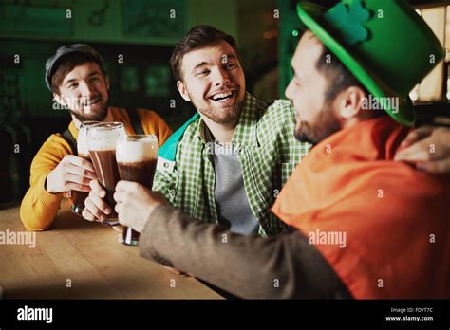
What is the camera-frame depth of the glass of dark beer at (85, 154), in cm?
106.4
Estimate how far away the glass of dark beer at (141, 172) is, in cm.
85.5
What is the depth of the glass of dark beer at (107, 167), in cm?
91.2
